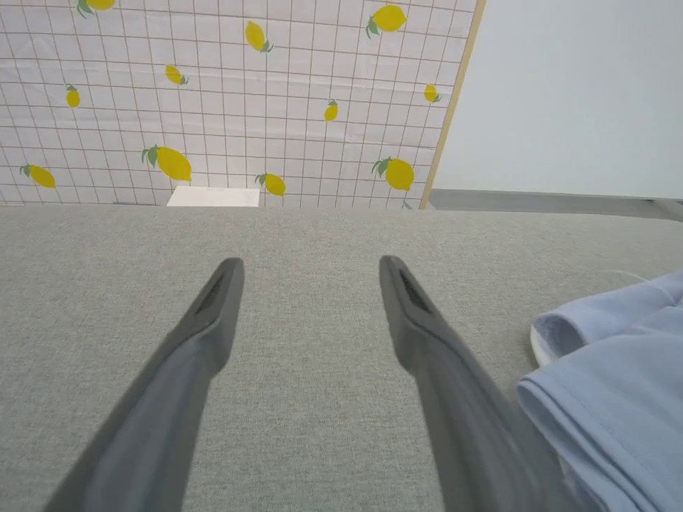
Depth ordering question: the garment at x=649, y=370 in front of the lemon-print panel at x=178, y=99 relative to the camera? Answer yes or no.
yes
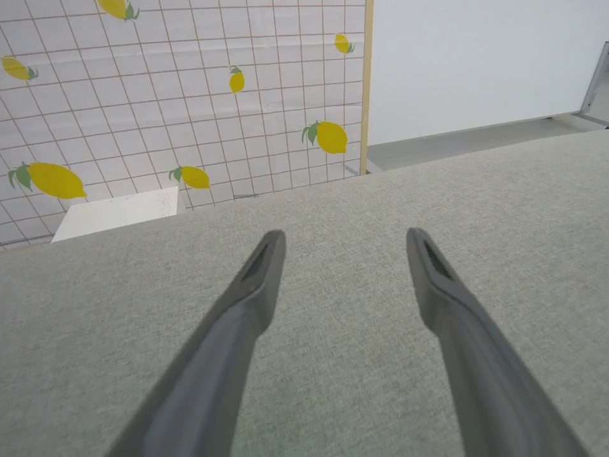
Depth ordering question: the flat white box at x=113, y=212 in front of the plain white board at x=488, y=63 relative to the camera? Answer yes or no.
yes
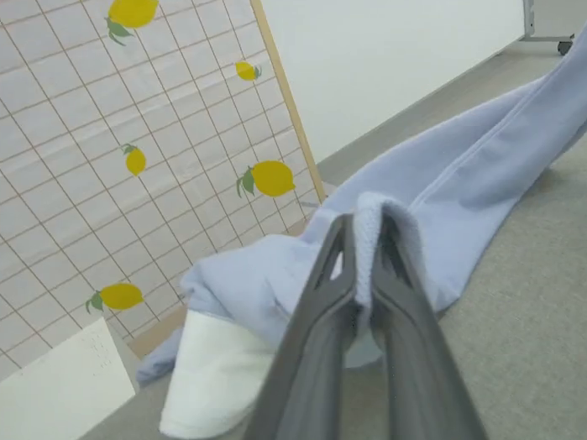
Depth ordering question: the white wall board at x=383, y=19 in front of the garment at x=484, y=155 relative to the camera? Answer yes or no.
no
